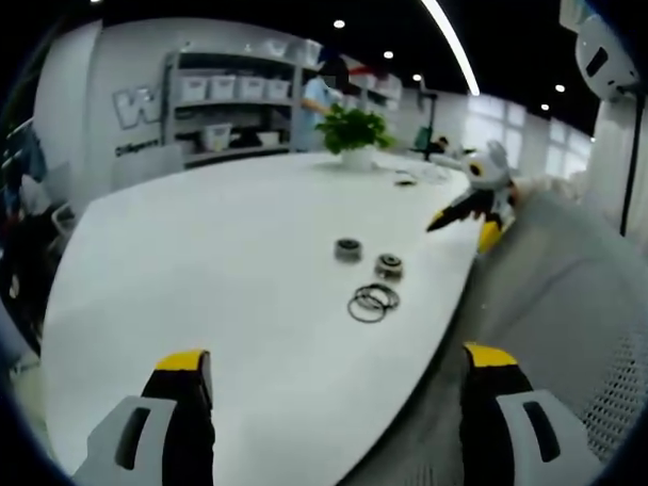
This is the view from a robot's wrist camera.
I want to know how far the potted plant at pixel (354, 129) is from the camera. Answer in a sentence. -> The potted plant at pixel (354, 129) sits about 34.3 inches away.
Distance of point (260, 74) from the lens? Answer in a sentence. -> That's 86.6 inches.
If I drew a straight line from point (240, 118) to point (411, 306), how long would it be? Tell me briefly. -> Best guess: 118.3 inches.
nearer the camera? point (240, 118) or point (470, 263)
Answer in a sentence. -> It looks like point (470, 263) is nearer.
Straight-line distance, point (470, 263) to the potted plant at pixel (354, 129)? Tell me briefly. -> Roughly 29.6 inches in a straight line.
